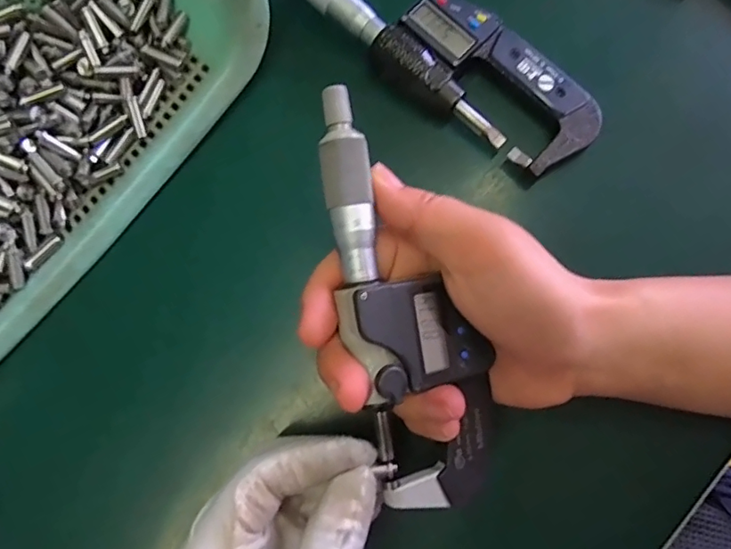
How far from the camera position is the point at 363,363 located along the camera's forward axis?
190mm

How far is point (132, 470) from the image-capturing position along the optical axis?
0.456 metres

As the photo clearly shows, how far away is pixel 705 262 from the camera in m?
0.338

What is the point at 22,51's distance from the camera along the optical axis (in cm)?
23.8

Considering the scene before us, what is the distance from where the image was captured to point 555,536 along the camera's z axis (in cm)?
26.4

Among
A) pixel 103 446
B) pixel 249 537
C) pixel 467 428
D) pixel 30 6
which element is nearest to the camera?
pixel 249 537

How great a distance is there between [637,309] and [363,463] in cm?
11.3

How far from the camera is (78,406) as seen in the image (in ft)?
1.405

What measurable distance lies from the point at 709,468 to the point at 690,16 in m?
0.237

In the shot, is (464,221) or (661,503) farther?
(661,503)

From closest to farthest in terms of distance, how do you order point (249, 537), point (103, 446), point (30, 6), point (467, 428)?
point (249, 537) < point (467, 428) < point (30, 6) < point (103, 446)

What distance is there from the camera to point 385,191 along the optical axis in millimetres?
193

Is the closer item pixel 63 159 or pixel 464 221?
pixel 464 221

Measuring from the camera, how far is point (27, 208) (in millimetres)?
250

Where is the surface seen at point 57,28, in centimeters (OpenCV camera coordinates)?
(-14.6, -11.7, 24.6)

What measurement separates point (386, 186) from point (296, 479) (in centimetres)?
11.2

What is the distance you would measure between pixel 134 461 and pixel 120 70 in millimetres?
346

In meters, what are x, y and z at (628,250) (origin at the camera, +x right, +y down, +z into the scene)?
(0.184, -0.017, 0.362)

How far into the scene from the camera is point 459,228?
18.2 cm

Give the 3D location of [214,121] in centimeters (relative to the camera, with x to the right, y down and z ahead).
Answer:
(-7.8, -7.9, 26.7)

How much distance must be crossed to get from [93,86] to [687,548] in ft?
1.398

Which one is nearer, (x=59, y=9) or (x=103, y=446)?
(x=59, y=9)
